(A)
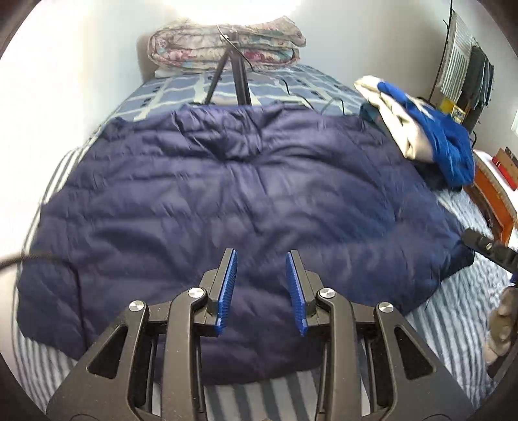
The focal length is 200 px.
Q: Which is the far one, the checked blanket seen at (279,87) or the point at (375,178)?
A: The checked blanket seen at (279,87)
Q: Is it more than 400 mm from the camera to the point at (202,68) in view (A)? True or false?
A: True
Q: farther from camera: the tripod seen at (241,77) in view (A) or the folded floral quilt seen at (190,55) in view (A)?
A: The folded floral quilt
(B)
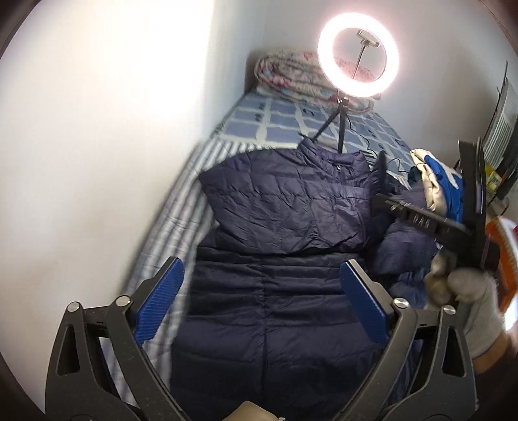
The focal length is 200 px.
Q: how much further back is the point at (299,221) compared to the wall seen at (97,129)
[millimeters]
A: Approximately 200 mm
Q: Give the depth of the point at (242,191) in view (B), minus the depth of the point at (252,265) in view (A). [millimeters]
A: 231 mm
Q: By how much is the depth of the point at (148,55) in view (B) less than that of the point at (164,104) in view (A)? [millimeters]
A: 274 mm
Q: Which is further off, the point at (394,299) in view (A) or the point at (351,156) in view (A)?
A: The point at (351,156) in view (A)
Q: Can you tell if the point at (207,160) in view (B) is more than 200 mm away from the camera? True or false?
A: True
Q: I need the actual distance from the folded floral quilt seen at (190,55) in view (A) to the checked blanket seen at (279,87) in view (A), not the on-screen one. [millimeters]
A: Approximately 458 mm
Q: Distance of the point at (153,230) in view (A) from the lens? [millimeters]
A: Approximately 175 mm
